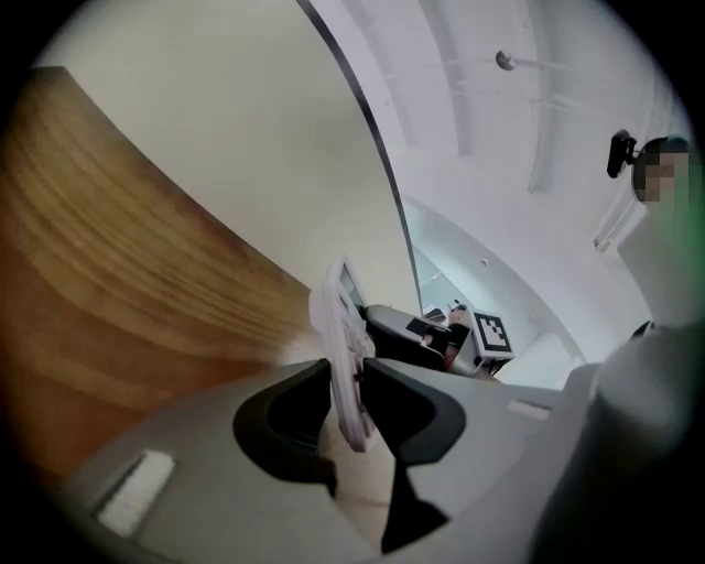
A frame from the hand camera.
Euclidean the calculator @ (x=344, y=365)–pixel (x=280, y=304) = 16.1 cm.
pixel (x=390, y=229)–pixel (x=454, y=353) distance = 26.7 cm.
